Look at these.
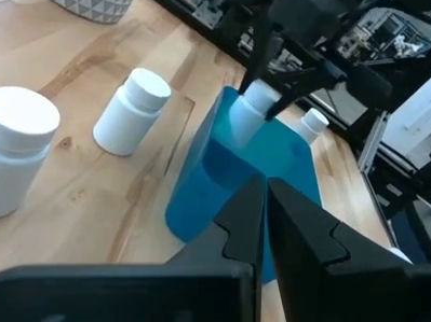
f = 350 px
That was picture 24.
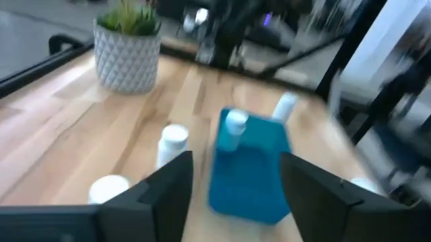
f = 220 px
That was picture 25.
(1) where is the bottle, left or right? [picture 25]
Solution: right
